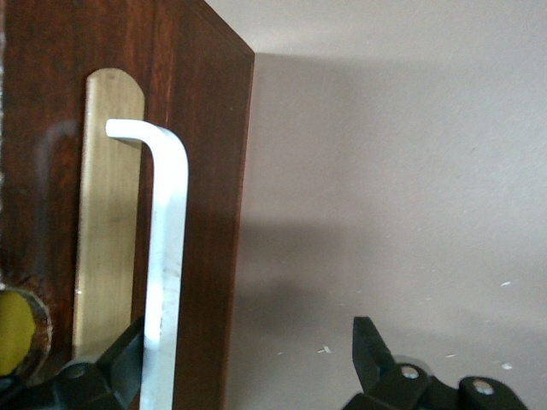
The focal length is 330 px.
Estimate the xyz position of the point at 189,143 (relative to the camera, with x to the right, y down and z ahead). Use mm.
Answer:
(-53, -40, 202)

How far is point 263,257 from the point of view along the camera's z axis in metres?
0.28

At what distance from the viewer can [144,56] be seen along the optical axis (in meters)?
0.16

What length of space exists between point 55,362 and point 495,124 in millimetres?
273

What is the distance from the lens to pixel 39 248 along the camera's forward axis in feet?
0.39

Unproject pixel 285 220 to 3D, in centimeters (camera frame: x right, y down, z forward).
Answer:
(0.7, 1.0, 27.3)

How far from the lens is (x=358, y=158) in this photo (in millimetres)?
250

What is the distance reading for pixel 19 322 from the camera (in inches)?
4.56

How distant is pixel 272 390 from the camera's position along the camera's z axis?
27.9 centimetres

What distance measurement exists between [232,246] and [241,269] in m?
0.03

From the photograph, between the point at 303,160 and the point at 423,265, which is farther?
the point at 303,160

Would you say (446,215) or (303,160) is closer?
(446,215)

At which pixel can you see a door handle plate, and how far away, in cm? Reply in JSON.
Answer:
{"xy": [107, 214], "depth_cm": 14.2}

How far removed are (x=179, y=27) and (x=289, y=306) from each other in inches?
8.35

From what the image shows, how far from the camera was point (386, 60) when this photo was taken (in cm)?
24.1

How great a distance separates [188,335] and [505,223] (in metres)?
0.22

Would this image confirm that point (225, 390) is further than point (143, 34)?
Yes

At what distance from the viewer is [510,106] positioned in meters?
0.21
